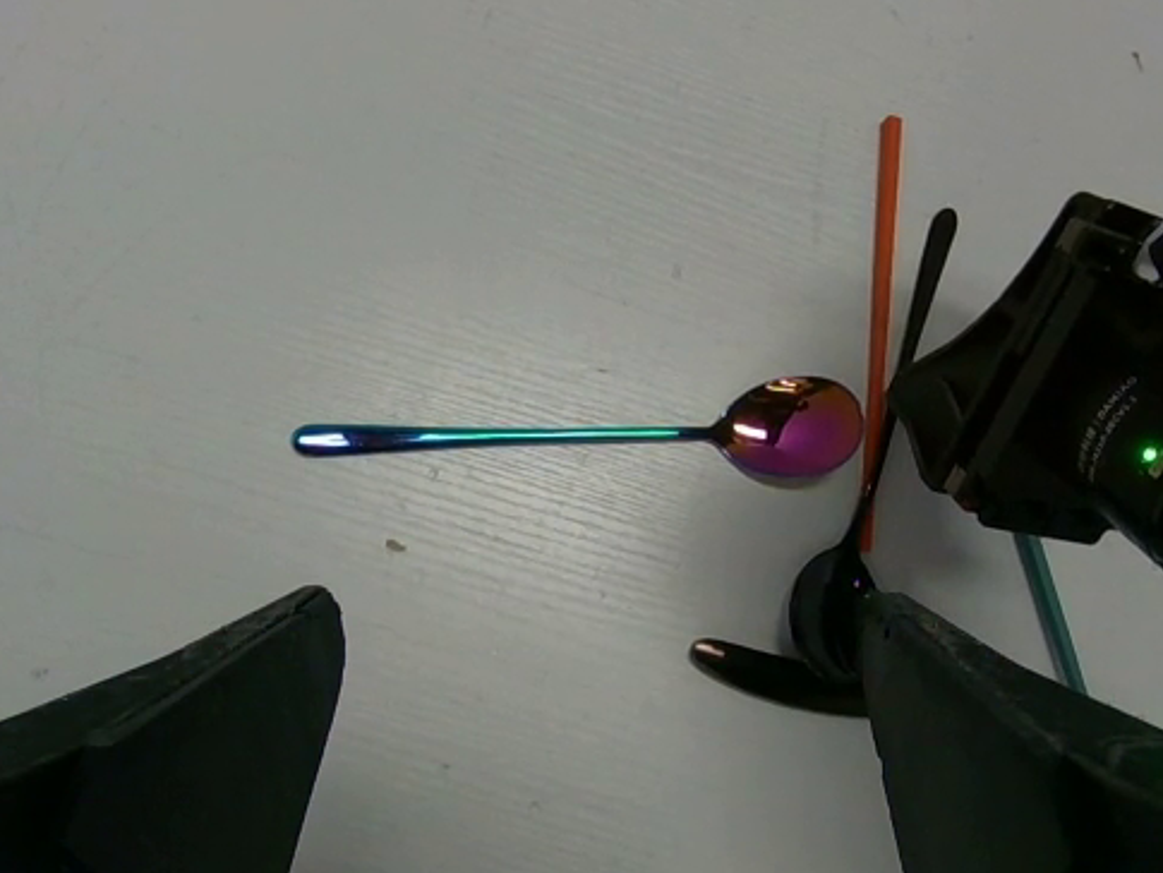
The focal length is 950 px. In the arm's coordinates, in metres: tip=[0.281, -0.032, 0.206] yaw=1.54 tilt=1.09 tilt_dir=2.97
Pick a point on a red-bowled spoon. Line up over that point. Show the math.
Red-bowled spoon: pixel (797, 430)
Going straight down, the gripper lands at: (478, 653)
Error right in the image ~ 0.113 m
Error up in the image ~ 0.083 m
Image right, in the arm's axes = (cos(yaw), sin(yaw)) = (cos(1.54), sin(1.54)) = (0.031, 1.000)
Image up, in the arm's axes = (-sin(yaw), cos(yaw)) = (-1.000, 0.031)
Move = error right * image right + error up * image up = 0.113 * (0.031, 1.000) + 0.083 * (-1.000, 0.031) = (-0.079, 0.116) m
Target = tip + move = (0.281, -0.032) + (-0.079, 0.116) = (0.202, 0.084) m
Length of the move = sqrt((-0.079)**2 + 0.116**2) = 0.140 m
Lined up before the move (within 0.02 m)? 0.140 >= 0.02, so no
